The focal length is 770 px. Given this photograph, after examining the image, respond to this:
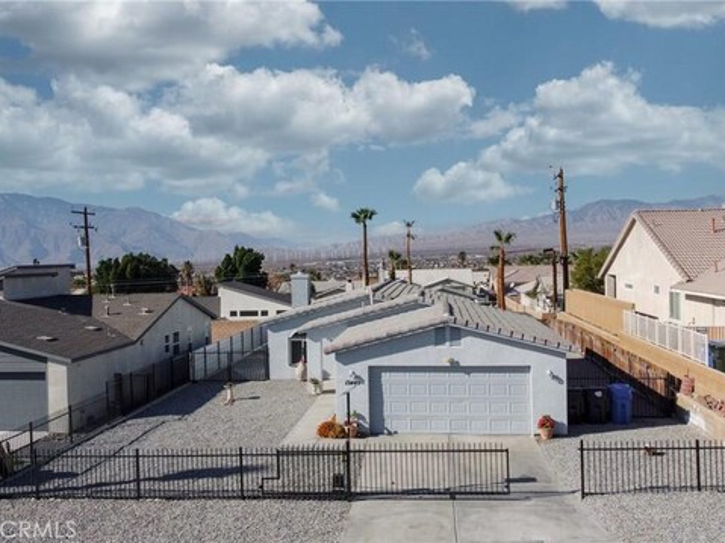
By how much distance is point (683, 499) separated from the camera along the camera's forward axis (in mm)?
15916

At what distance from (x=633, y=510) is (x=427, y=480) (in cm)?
443

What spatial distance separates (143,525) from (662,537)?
9800 mm

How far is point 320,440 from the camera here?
2154 centimetres

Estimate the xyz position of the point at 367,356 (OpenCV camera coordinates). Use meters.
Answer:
(0.13, 2.42, 22.15)

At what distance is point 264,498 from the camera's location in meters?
16.6

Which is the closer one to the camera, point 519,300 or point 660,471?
point 660,471

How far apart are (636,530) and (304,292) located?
27.6 metres

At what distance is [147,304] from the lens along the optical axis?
3497 centimetres

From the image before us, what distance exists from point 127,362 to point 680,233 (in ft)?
87.5

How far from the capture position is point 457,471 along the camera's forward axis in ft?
59.5

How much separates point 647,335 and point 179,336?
2091cm

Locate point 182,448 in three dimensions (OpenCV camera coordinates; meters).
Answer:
(-4.97, 4.89, 21.23)

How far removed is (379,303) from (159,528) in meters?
18.7

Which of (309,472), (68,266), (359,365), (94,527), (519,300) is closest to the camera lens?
(94,527)

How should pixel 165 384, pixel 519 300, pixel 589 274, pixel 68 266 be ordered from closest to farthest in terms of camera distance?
pixel 165 384 < pixel 68 266 < pixel 589 274 < pixel 519 300

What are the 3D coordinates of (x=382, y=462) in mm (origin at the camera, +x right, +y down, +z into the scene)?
(485, 4734, 19242)

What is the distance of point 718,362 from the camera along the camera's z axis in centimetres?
2623

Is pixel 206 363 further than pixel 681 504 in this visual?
Yes

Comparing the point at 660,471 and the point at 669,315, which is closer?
the point at 660,471

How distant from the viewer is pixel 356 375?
22177 millimetres

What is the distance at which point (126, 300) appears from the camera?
3547 cm

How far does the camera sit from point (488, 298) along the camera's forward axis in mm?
63371
